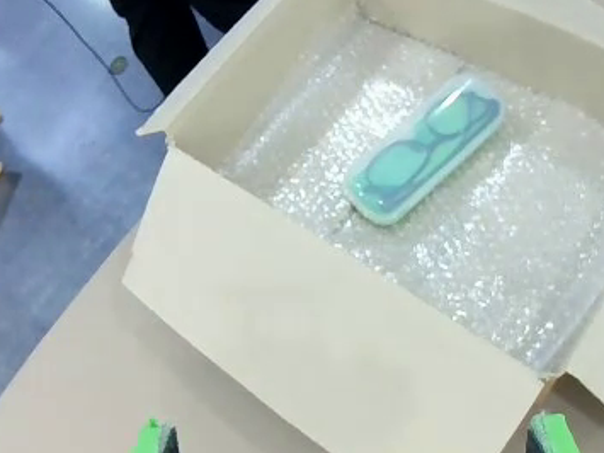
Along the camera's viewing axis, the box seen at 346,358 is 40.9 centimetres out.
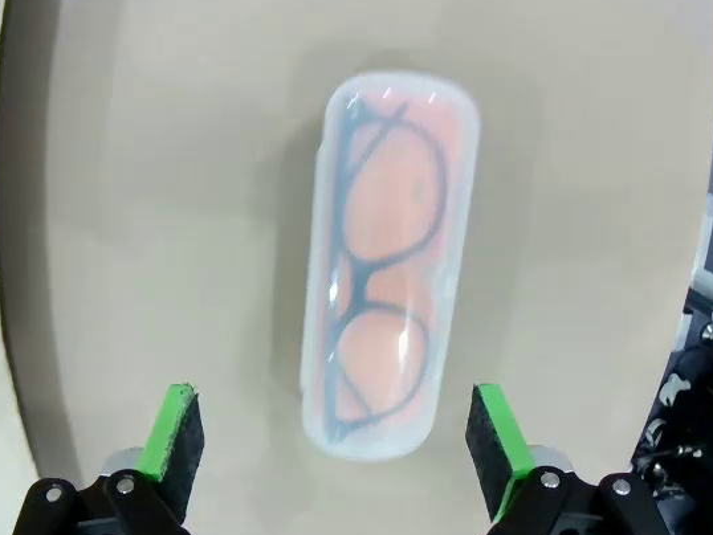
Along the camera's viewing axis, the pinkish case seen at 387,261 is 19.3 centimetres out.
